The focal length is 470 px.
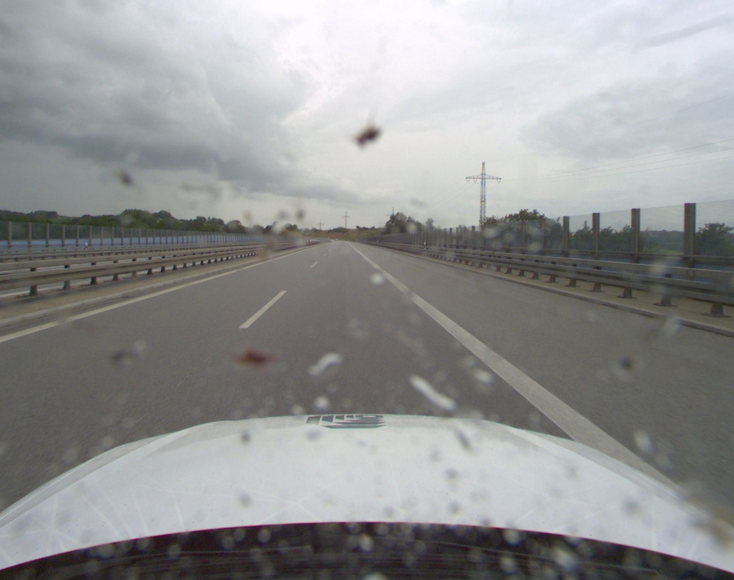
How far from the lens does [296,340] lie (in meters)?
7.23

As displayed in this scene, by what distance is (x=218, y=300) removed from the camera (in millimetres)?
11900

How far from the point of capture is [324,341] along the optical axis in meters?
7.12

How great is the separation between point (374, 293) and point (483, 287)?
3792 millimetres

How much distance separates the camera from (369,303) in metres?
11.2

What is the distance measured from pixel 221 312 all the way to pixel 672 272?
9436 millimetres

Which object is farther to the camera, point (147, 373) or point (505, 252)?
point (505, 252)

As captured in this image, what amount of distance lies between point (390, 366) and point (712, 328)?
18.7 feet

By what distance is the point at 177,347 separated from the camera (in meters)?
6.77

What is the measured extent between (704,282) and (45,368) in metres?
10.5

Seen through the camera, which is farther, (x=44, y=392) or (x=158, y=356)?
(x=158, y=356)

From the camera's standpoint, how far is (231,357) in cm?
615

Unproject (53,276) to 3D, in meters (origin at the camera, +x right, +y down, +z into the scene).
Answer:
(-7.56, -0.32, 10.92)

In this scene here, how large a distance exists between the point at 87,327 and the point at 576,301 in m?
10.3

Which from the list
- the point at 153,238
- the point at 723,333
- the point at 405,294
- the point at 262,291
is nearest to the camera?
the point at 723,333

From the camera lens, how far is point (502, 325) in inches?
328

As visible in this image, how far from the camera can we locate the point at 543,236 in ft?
62.3

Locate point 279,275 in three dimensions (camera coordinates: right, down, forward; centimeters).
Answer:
(-381, -64, 2010)

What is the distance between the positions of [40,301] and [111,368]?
6.43 metres

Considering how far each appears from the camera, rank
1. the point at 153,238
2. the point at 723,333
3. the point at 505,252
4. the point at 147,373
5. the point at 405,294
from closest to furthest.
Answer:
the point at 147,373 < the point at 723,333 < the point at 405,294 < the point at 505,252 < the point at 153,238

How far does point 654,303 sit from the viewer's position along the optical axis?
1040 cm

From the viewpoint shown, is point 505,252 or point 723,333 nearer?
point 723,333

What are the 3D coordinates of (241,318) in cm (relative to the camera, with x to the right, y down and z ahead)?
(-248, 53, 922)
